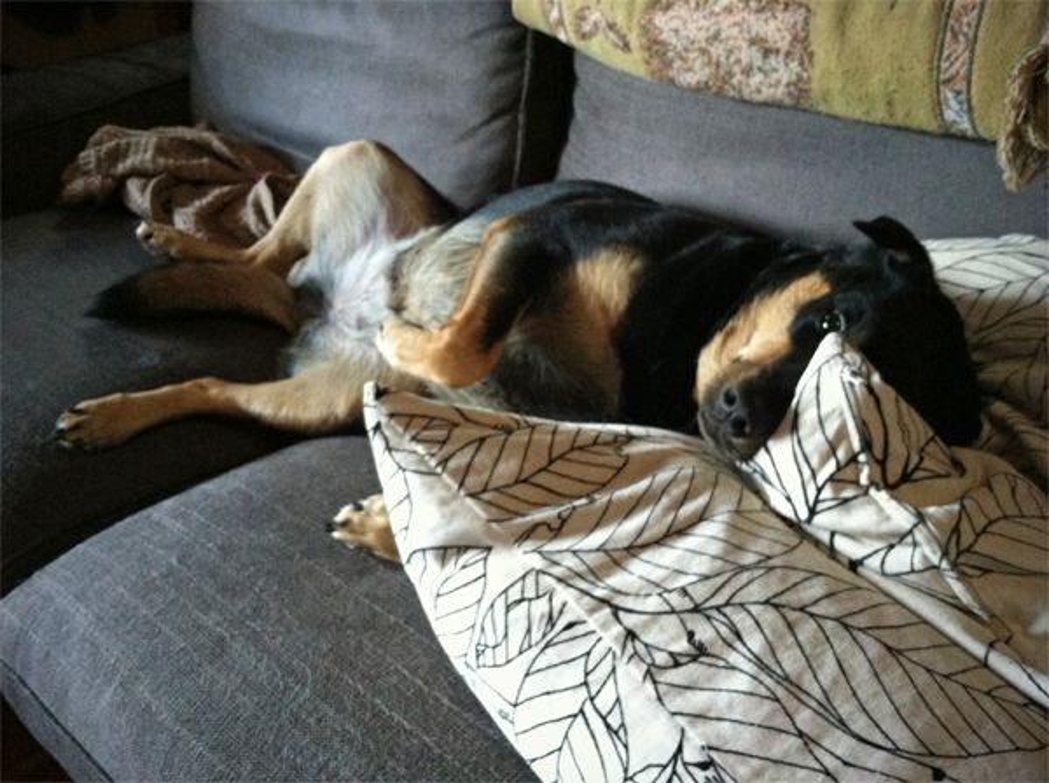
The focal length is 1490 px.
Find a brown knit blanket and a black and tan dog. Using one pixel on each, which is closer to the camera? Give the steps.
Brown knit blanket: at (184, 180), depth ≈ 209.9 cm
Black and tan dog: at (534, 310), depth ≈ 173.9 cm
Depths: 173.9 < 209.9
Answer: black and tan dog
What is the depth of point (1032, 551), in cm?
130.3
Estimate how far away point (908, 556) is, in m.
1.273
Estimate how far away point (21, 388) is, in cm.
167.0
